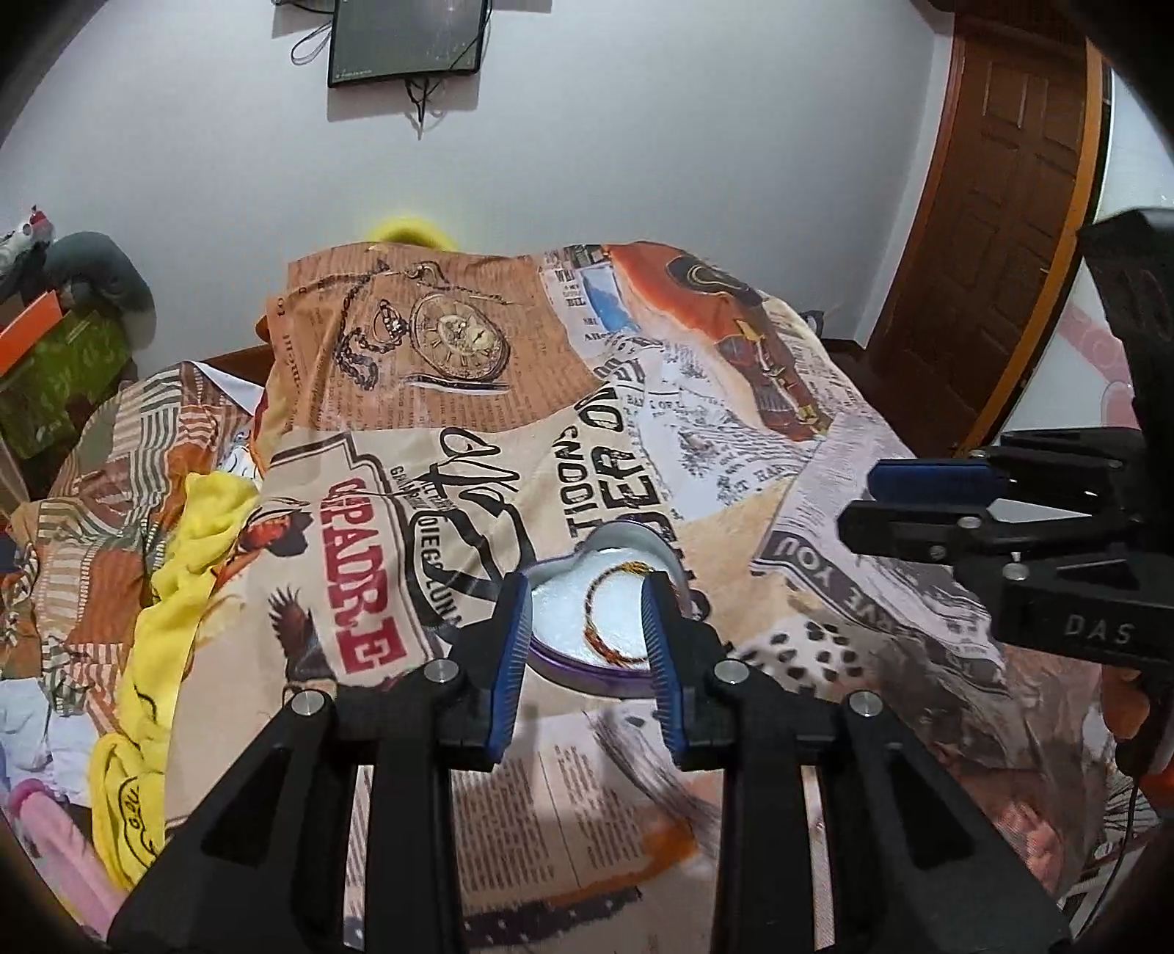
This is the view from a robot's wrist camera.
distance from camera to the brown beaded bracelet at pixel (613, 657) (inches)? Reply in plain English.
The distance between the lens and the brown beaded bracelet at pixel (613, 657) is 8.4 inches.
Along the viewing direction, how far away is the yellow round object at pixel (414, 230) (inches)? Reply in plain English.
The camera is separated from the yellow round object at pixel (414, 230) by 43.0 inches.
